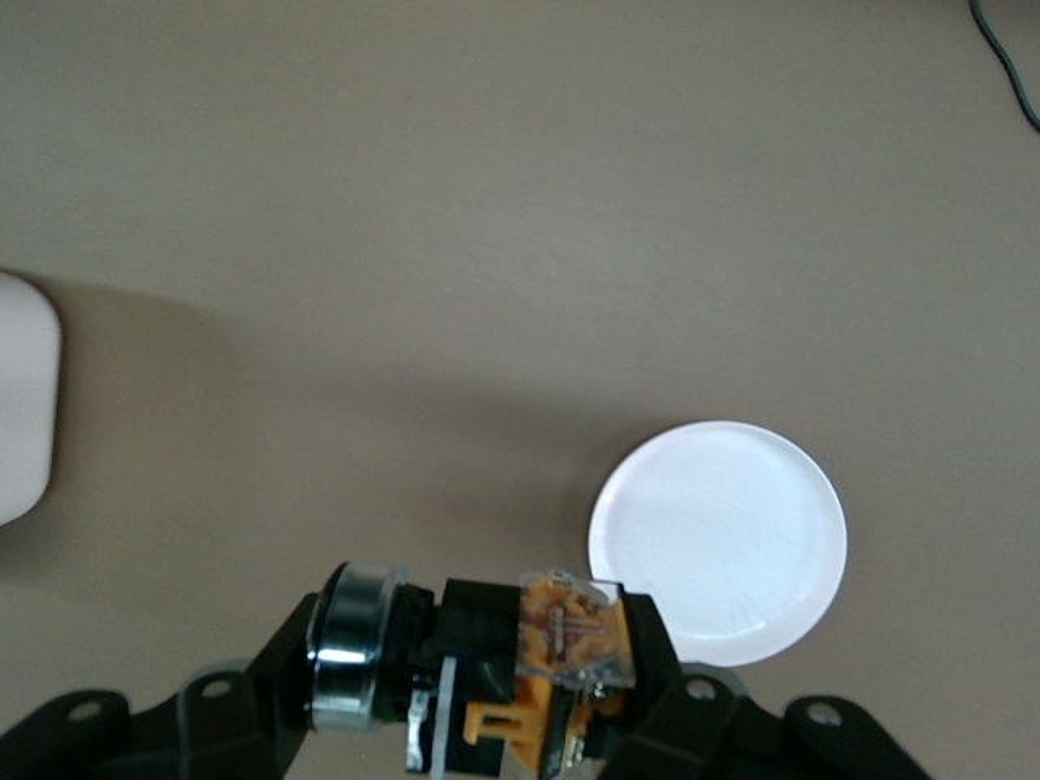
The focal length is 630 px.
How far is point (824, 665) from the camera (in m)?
0.479
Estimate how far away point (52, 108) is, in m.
0.481
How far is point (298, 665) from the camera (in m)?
0.127
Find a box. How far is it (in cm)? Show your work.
Location: (25, 398)
Opposite edges: (31, 285), (31, 509)
Size in pixels = 509 - 285 = 224 px
Physical size ≈ 17.5 cm
Distance from the camera = focal length × physical size / size in pixels = 630 × 17.5 / 224 = 49.2 cm
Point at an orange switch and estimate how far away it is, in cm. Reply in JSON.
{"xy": [545, 658], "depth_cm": 12.1}
